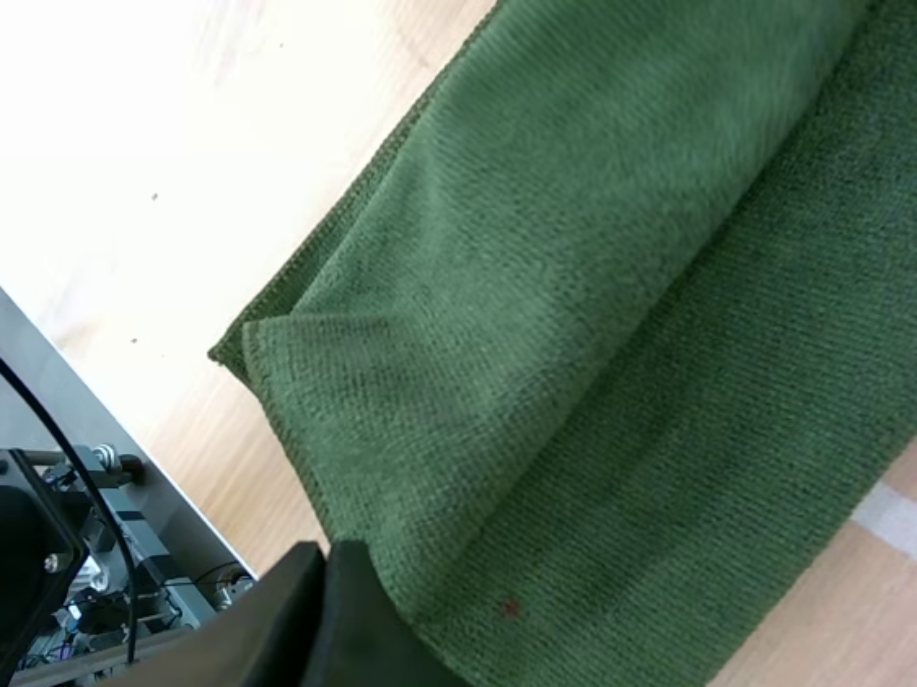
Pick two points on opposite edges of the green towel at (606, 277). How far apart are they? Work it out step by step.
Real size ≈ 17.6 cm
Edges: (410, 114), (863, 491)
Apparent size = √((863 − 410)² + (491 − 114)²) = 589 px
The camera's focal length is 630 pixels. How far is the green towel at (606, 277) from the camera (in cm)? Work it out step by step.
Distance = focal length × real size / apparent size = 630 × 17.6 / 589 = 18.8 cm
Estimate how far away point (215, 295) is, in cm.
26.6
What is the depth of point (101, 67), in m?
0.320
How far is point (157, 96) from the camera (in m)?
0.298
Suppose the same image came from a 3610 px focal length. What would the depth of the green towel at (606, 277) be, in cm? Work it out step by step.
Distance = focal length × real size / apparent size = 3610 × 17.6 / 589 = 107.9 cm
